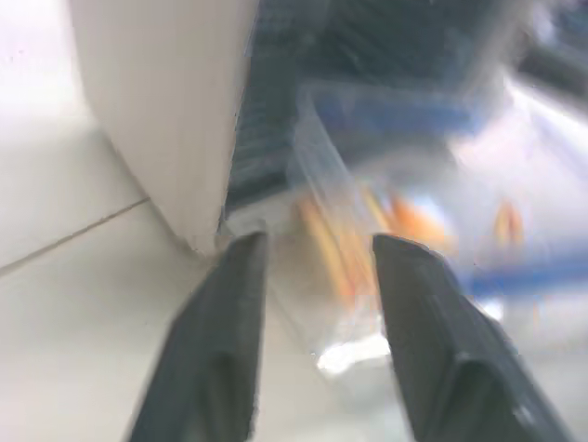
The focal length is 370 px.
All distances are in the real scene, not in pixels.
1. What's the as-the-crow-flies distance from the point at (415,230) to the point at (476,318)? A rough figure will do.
14 cm
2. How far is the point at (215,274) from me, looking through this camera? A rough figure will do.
7 cm
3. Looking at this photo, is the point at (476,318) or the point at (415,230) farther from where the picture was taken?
The point at (415,230)
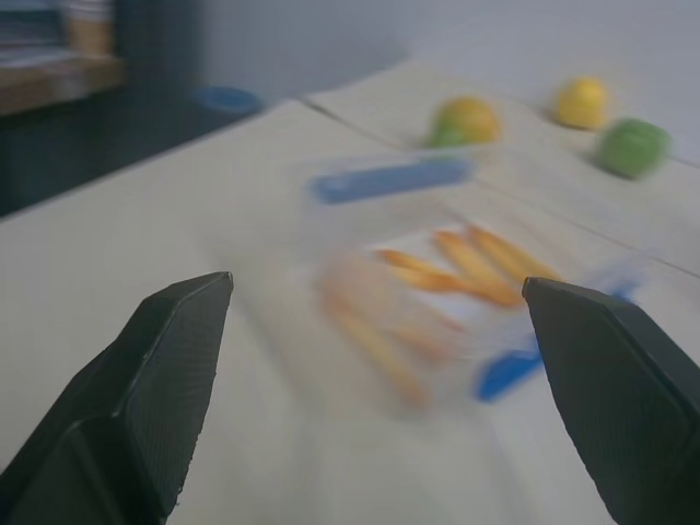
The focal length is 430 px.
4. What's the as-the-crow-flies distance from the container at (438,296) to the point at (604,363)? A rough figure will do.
16 cm
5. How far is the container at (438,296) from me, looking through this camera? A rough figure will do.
23 cm
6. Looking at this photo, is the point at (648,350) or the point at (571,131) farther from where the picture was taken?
The point at (571,131)
